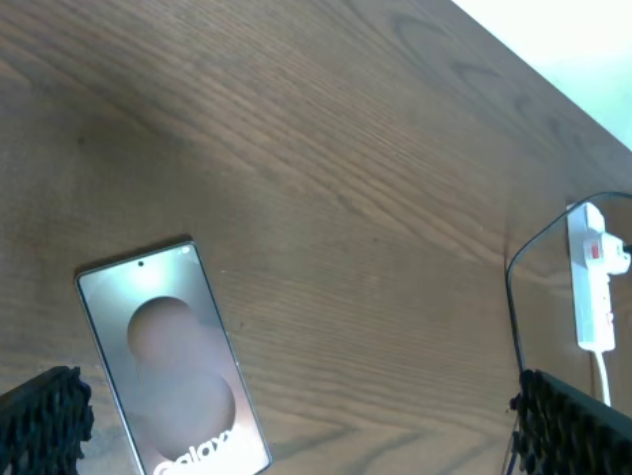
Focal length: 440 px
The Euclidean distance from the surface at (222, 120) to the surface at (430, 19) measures 343 millimetres.
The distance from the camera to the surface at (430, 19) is 545 millimetres.
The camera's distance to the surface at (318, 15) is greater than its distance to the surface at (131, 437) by 173 millimetres.
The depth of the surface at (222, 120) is 343 millimetres.
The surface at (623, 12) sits 584 millimetres from the camera.
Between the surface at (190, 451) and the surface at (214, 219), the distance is 154 millimetres.
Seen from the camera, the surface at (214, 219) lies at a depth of 322 millimetres.
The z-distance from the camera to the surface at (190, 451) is 273 millimetres.
